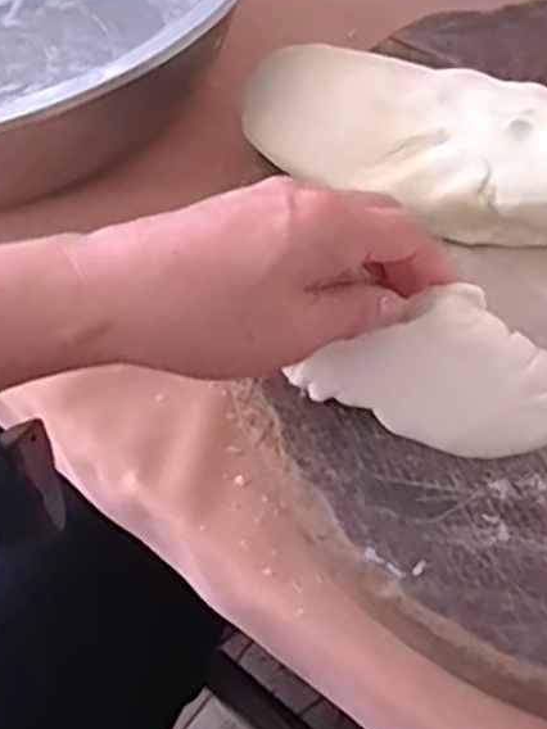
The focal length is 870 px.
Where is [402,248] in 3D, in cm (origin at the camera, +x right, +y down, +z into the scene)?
(4.5, -4.0, 29.6)

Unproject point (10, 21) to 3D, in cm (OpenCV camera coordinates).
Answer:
(-16.2, -21.3, 53.6)

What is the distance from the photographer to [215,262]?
26.3cm

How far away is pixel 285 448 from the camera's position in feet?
1.075

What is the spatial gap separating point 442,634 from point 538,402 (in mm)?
84

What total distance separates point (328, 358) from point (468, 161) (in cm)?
10.7

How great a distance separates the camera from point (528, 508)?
0.308 metres

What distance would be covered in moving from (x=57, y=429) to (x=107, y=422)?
2.2 cm

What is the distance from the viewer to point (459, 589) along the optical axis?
0.296m

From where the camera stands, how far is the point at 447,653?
30.0 centimetres

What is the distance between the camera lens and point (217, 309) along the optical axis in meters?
0.262

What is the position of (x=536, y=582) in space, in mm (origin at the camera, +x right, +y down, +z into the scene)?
(89, 73, 295)

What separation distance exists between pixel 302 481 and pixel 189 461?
2.51 inches

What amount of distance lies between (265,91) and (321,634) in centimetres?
24.3

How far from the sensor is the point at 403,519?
31.0cm

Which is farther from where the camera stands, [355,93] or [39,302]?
[355,93]

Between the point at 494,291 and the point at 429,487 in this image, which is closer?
the point at 429,487

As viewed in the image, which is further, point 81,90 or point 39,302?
point 81,90

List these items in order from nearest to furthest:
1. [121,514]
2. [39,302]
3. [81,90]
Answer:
1. [39,302]
2. [81,90]
3. [121,514]

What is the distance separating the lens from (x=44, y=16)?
1.759 ft

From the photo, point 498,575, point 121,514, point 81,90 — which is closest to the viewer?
point 498,575

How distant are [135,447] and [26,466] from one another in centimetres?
8.6

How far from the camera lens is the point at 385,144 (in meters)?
0.369
